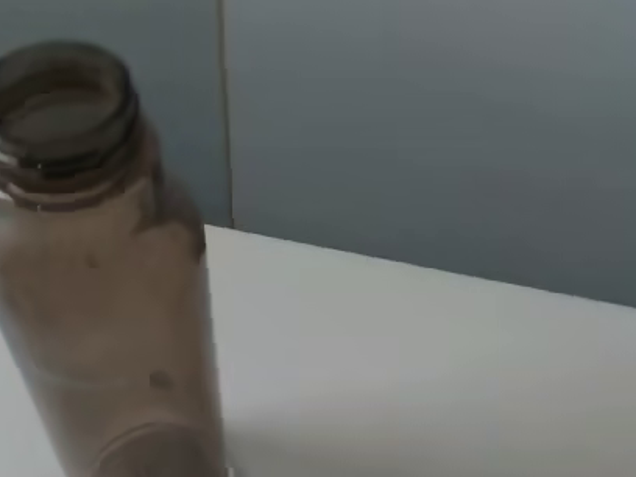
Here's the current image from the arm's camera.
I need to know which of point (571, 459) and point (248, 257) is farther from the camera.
Point (248, 257)
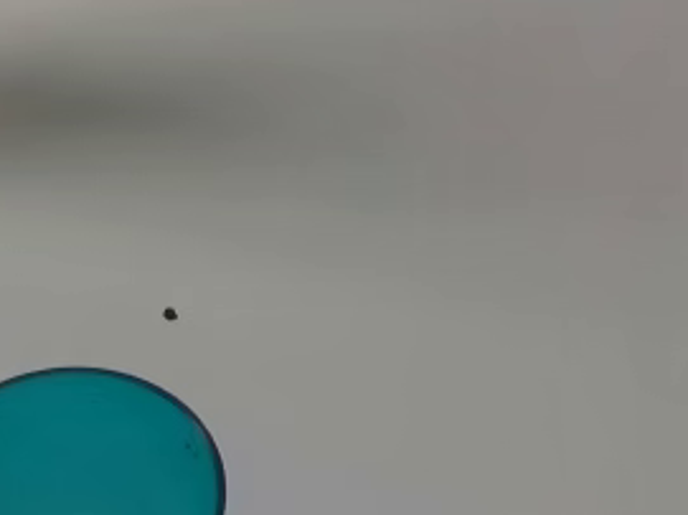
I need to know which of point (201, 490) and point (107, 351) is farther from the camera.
Point (107, 351)
